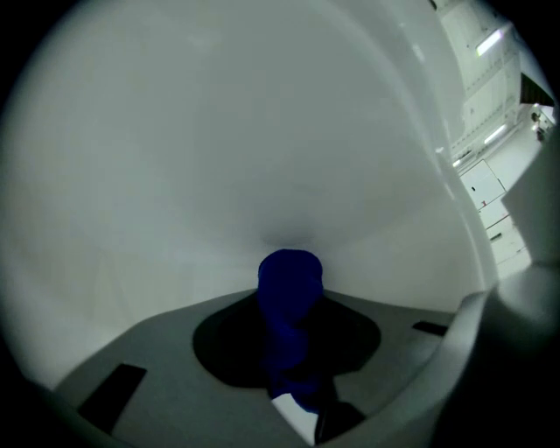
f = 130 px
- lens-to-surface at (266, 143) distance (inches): 3.6
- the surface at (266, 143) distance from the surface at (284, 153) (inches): 0.6
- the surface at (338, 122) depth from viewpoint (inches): 3.5
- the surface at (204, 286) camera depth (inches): 4.2
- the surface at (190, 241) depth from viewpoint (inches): 4.0
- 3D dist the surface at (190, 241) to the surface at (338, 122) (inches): 6.4
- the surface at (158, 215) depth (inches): 3.7
